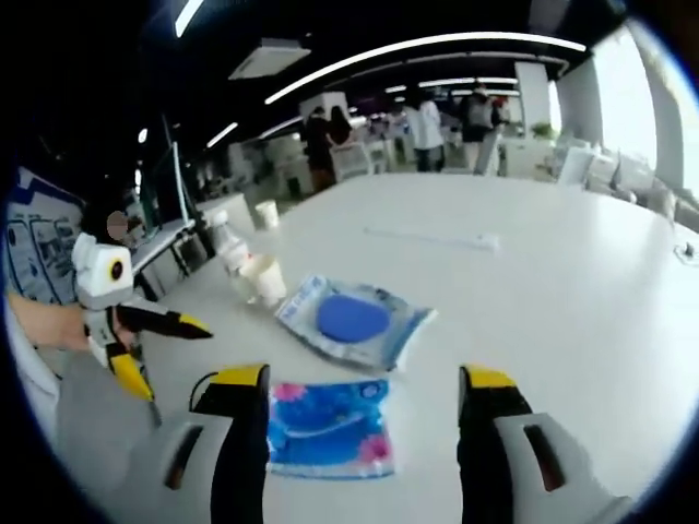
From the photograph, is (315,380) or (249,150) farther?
(249,150)

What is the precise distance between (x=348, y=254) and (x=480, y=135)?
7.715ft

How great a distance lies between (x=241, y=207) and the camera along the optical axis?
74.85 inches

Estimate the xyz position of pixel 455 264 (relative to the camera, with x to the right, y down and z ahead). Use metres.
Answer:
(0.163, -0.003, 0.372)

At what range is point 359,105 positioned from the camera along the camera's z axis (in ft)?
9.611

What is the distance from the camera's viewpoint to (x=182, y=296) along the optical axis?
0.483 meters

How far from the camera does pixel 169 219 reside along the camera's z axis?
57.5 centimetres

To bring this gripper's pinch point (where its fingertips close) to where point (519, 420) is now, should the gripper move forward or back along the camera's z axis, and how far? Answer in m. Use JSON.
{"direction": "back", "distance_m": 0.080}

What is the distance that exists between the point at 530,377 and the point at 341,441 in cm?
20.4

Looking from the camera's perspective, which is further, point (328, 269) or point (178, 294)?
point (178, 294)

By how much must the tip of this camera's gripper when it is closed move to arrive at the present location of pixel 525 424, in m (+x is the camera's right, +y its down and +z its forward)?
(0.040, -0.006, -0.083)

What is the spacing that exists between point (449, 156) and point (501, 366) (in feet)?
10.237

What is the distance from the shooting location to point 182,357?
29.7 centimetres

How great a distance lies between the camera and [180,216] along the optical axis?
1.666ft

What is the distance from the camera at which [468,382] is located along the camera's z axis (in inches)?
3.33

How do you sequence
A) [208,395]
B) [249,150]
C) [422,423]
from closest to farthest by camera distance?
[208,395], [422,423], [249,150]

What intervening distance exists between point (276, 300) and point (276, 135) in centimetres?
500.7

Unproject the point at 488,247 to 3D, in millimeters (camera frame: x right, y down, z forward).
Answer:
(247, -37, 395)

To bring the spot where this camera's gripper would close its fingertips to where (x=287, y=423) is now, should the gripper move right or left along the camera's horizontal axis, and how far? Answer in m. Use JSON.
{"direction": "left", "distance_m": 0.082}

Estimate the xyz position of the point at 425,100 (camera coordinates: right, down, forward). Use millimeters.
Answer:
(729, -1858, 2030)

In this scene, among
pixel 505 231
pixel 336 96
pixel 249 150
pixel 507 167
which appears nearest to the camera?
pixel 505 231

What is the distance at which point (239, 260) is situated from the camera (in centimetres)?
35.4

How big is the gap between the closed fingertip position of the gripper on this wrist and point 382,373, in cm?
12.7

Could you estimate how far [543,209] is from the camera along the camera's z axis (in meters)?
0.484

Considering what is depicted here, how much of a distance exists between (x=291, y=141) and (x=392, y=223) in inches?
185.81

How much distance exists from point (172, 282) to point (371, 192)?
1392 mm

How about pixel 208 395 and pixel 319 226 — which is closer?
pixel 208 395
